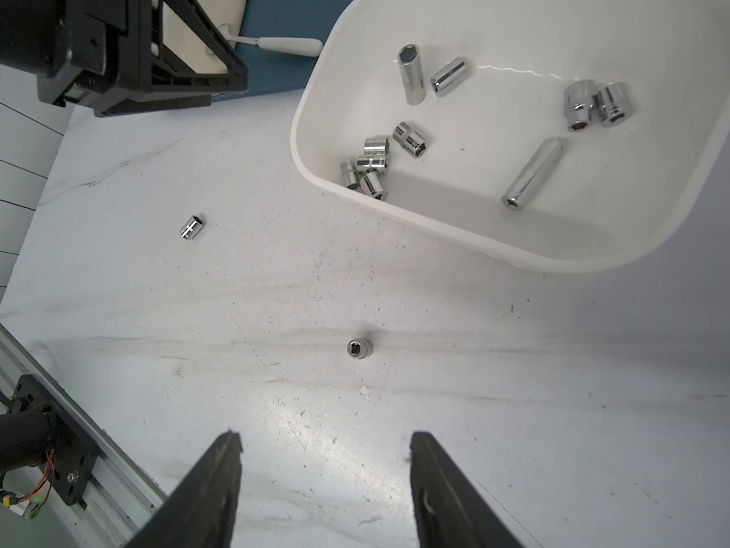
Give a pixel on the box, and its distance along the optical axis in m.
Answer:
(657,165), 0.230 m

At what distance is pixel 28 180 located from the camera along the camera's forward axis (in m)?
0.469

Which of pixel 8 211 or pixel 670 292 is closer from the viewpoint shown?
pixel 670 292

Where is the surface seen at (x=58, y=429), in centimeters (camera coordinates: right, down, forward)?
(-39.1, 18.6, 34.2)

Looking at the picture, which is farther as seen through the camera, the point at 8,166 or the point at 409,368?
the point at 8,166

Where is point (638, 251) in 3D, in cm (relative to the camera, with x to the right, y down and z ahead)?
(13.3, -1.0, 17.0)

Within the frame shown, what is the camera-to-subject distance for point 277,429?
0.275m

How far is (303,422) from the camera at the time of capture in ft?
0.885

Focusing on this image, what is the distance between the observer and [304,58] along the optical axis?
33.6 centimetres

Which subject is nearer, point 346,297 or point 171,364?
point 346,297

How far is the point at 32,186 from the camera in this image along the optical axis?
473 mm

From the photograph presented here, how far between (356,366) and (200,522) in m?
0.207

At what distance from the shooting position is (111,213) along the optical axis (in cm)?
40.0

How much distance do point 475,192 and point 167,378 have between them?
360 mm

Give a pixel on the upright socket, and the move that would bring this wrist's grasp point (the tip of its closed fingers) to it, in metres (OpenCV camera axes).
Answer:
(358, 347), offset (0.005, 0.004, 0.153)

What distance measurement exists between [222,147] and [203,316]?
0.191 metres

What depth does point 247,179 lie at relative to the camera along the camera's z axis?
13.19 inches

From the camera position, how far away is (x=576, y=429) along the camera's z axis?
0.720 feet

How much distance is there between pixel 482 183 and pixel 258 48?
30.9 cm
